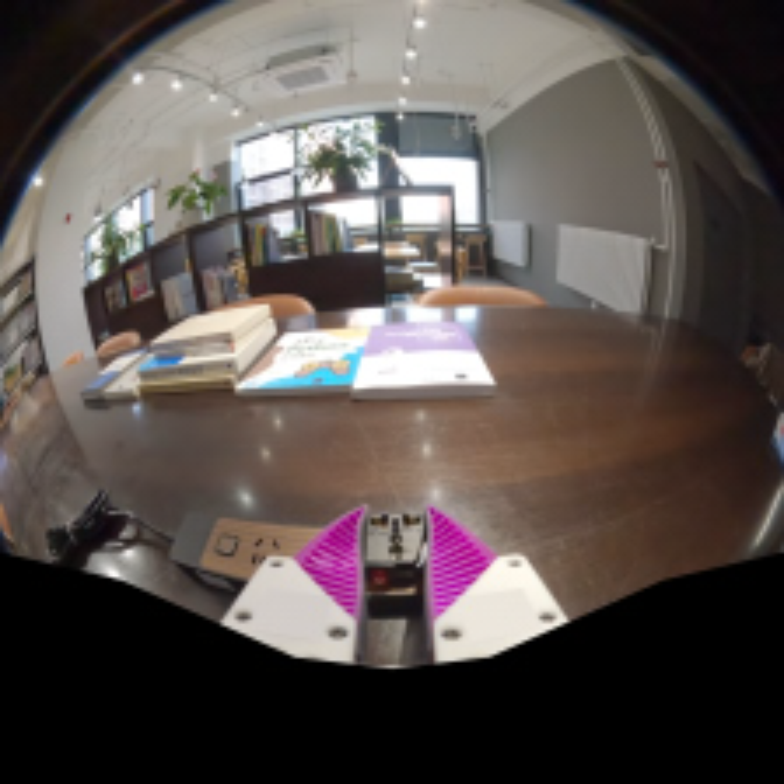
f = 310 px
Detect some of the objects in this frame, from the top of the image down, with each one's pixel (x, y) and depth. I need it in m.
1. green potted plant: [341, 155], 1.247 m
2. green potted plant: [194, 194], 1.417 m
3. white radiator: [509, 239], 4.114 m
4. white radiator: [607, 267], 2.063 m
5. dark bookshelf: [344, 281], 1.514 m
6. orange chair: [446, 295], 0.840 m
7. orange chair: [281, 306], 0.888 m
8. stack of books: [215, 348], 0.469 m
9. purple book: [425, 358], 0.470 m
10. blue and white book: [299, 362], 0.499 m
11. power strip: [229, 554], 0.176 m

